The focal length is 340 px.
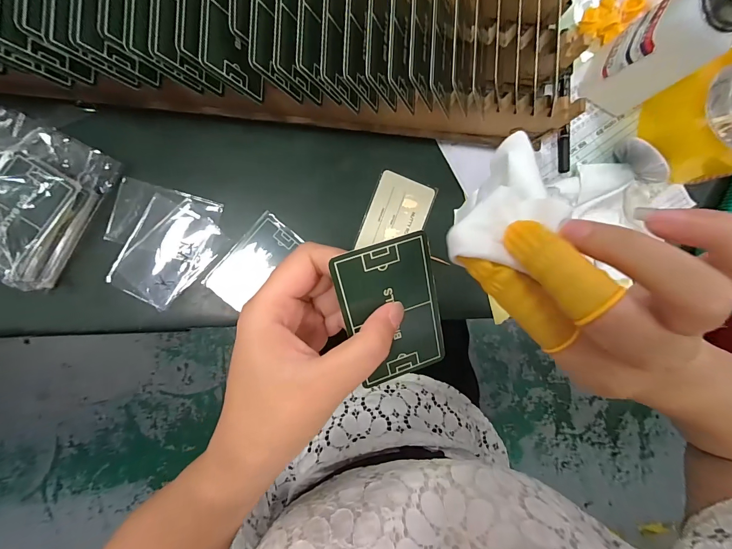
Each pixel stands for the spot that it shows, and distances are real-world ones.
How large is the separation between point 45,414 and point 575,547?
4.564 ft

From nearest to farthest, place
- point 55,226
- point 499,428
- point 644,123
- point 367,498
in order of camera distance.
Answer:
1. point 367,498
2. point 55,226
3. point 644,123
4. point 499,428

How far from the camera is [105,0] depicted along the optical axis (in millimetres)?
198

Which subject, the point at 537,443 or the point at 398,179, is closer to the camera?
the point at 398,179

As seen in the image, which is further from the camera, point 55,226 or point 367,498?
point 55,226

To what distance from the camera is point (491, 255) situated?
0.494 feet

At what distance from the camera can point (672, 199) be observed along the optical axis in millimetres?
357

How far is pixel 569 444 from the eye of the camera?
113.6 cm

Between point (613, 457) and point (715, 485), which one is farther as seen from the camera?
point (613, 457)

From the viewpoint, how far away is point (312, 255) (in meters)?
0.17

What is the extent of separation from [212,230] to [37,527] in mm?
1330

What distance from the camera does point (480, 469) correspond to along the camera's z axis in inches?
10.61

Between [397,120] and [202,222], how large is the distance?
197mm

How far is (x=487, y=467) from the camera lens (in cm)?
27.4

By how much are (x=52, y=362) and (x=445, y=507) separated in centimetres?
122.6

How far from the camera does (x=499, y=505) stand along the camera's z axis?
9.46 inches

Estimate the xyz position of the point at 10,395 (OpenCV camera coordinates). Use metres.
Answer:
(-1.033, 0.351, 0.990)

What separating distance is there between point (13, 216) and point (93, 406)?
102.7 centimetres

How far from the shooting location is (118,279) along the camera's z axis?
0.970 ft

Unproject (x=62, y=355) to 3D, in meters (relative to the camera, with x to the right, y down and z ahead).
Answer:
(-0.886, 0.236, 0.994)

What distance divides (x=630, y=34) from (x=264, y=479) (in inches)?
16.95

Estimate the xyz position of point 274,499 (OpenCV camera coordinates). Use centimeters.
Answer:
(-9.8, 24.1, 36.6)

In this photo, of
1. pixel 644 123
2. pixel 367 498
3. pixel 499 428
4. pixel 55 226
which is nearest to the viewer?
pixel 367 498
